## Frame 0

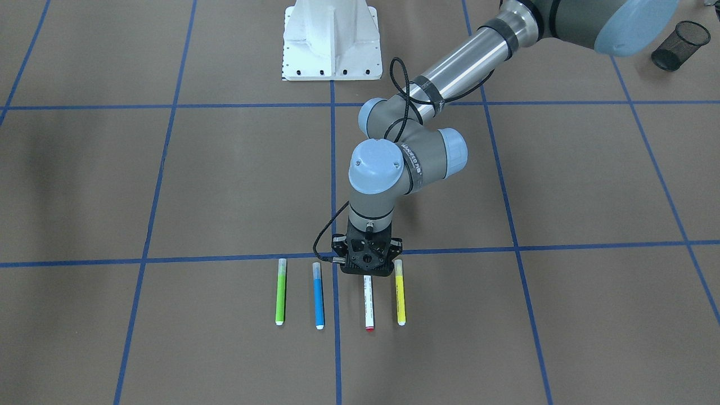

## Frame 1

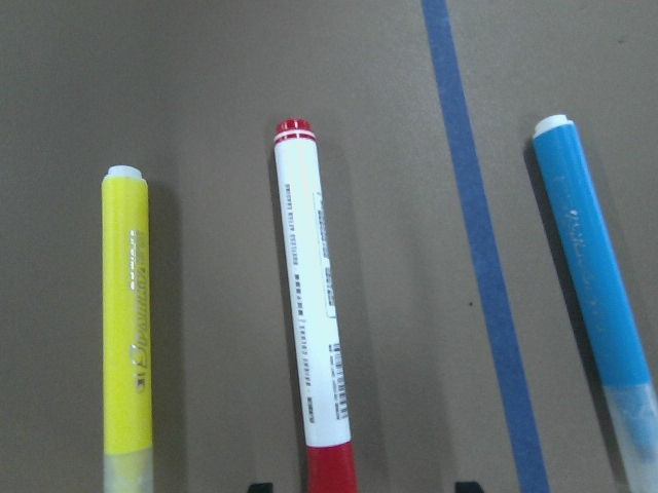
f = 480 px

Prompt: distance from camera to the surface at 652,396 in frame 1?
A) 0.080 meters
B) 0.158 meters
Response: B)

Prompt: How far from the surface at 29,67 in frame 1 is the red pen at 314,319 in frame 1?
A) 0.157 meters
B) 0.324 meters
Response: A)

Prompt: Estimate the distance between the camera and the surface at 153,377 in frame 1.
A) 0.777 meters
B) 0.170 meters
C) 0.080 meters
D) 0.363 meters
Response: B)

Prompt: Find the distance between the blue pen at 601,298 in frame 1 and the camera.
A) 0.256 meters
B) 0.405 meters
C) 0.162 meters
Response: C)

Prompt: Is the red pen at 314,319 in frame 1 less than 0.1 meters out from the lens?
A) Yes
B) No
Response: B)

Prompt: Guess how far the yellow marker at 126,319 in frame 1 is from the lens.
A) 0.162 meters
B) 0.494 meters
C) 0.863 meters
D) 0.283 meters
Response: A)

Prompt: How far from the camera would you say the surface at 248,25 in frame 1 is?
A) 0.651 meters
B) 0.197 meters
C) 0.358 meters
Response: B)

